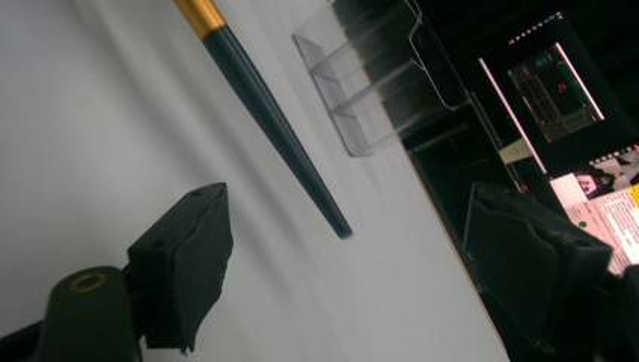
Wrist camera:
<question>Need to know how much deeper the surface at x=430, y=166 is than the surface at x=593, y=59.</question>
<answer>39.6 cm</answer>
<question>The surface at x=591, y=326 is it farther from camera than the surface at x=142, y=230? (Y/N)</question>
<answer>N</answer>
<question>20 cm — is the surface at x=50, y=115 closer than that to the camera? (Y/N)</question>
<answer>Y</answer>
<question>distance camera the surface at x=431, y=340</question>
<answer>26.1 cm</answer>
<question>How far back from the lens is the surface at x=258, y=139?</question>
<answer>18.8 cm</answer>
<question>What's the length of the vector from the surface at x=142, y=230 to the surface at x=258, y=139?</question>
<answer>9.0 cm</answer>
